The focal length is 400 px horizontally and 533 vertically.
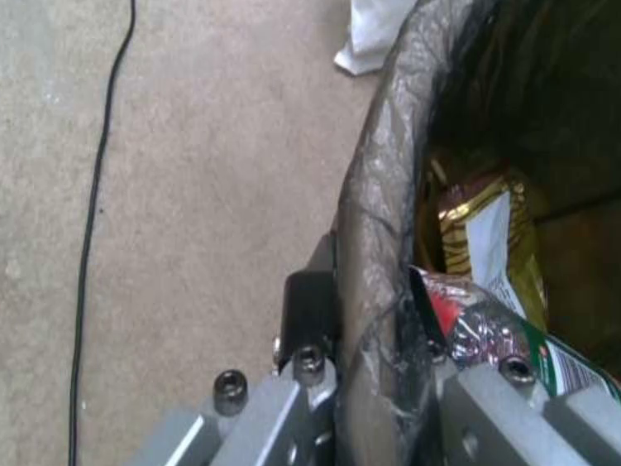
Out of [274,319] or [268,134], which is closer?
[274,319]

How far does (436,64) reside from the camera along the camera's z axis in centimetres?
14.0

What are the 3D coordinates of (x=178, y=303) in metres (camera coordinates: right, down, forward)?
(-0.137, 0.055, 0.419)

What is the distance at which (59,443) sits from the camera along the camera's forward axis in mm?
347

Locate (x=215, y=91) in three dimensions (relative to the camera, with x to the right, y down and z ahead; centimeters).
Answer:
(-12.9, -14.4, 55.1)

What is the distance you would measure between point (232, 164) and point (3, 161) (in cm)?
25.6

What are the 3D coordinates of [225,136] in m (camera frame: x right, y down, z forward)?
(-0.109, -0.093, 0.522)

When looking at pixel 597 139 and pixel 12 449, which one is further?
pixel 12 449

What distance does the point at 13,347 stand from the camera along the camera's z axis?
0.375 m

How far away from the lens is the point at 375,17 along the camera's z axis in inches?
23.04

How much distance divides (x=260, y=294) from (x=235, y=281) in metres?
0.030

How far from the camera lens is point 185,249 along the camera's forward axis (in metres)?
0.446

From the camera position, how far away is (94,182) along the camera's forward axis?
461 millimetres

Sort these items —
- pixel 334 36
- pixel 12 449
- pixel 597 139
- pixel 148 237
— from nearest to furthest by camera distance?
pixel 597 139
pixel 12 449
pixel 148 237
pixel 334 36

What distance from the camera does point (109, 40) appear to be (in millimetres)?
562

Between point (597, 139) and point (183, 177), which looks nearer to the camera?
point (597, 139)

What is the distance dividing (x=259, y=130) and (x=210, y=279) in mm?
174

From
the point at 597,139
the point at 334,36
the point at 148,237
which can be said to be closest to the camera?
the point at 597,139

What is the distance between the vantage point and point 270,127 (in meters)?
0.540

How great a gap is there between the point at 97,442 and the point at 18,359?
0.099m

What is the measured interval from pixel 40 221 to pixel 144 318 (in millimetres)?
146

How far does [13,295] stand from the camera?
396 millimetres

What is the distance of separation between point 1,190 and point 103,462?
26.2cm
